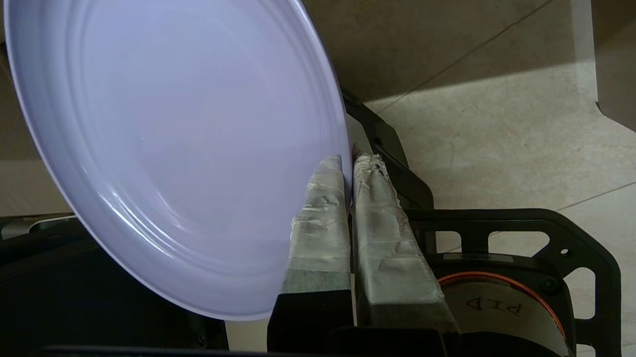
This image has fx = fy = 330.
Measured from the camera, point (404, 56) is 589 mm away.
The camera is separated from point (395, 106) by 631 mm.
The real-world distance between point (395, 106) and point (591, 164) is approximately 348 mm.
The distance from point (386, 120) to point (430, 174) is 141 mm.
